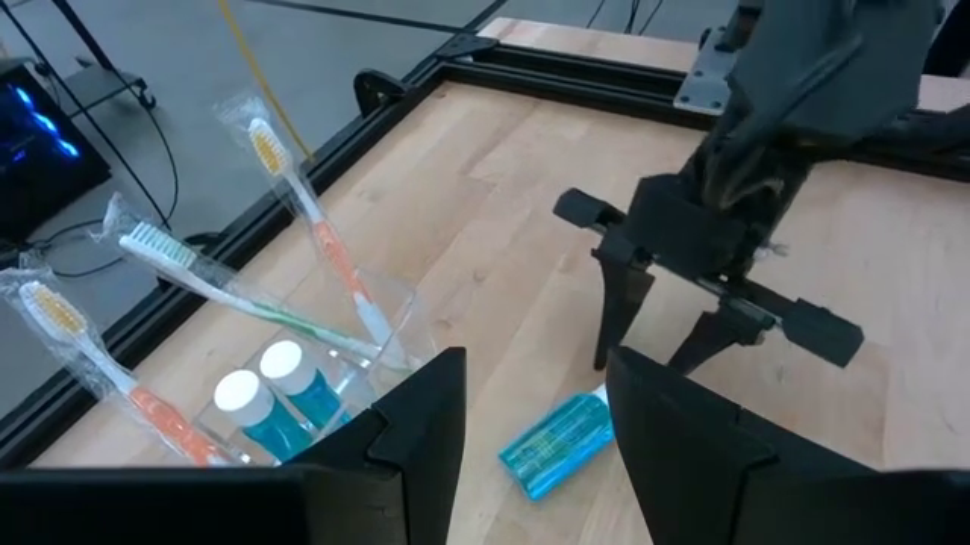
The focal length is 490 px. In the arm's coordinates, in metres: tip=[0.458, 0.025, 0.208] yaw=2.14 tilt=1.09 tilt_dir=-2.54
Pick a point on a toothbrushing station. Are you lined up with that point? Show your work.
Toothbrushing station: pixel (267, 377)
Where the gripper would land if it went straight down: below the picture
Gap right in the picture: about -0.128 m
Gap up in the picture: about 0.069 m
Picture right, in the arm's axes = (cos(yaw), sin(yaw)) = (cos(2.14), sin(2.14)) = (-0.539, 0.842)
Picture up, in the arm's axes = (-sin(yaw), cos(yaw)) = (-0.842, -0.539)
Move = gap right * picture right + gap up * picture up = -0.128 * (-0.539, 0.842) + 0.069 * (-0.842, -0.539) = (0.011, -0.145) m
Goal = tip + move = (0.458, 0.025) + (0.011, -0.145) = (0.469, -0.120) m
Length of the move = sqrt(0.011^2 + (-0.145)^2) = 0.145 m
Lined up (within 0.02 m)? 0.145 >= 0.02, so no
